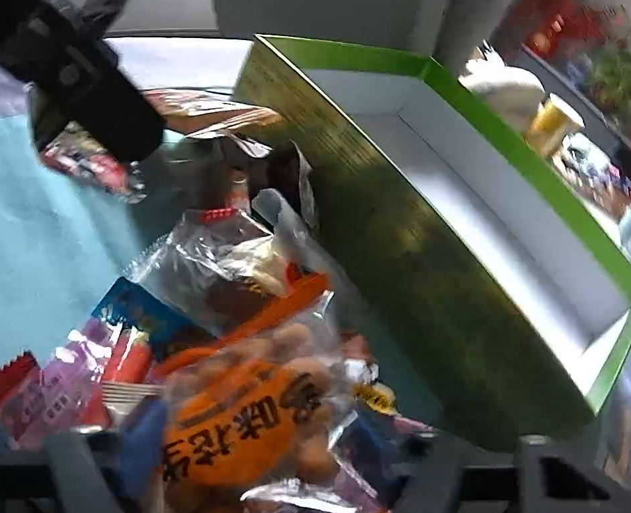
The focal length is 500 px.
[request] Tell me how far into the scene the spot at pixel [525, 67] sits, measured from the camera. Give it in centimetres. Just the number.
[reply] 223.6
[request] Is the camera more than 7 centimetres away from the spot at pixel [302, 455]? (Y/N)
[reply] Y
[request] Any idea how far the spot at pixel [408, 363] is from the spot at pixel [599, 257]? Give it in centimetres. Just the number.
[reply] 21.5
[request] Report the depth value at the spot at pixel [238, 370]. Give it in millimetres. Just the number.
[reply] 133
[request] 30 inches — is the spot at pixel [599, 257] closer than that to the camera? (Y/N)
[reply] Y
